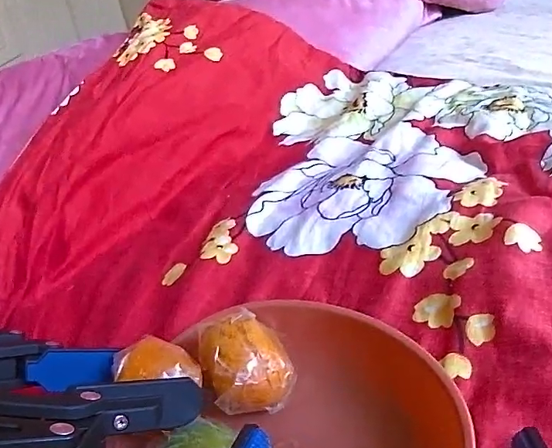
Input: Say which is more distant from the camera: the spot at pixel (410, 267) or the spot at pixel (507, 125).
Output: spot at pixel (507, 125)
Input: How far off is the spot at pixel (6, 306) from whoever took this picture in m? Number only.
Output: 0.338
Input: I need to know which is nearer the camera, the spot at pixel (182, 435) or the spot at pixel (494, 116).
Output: spot at pixel (182, 435)
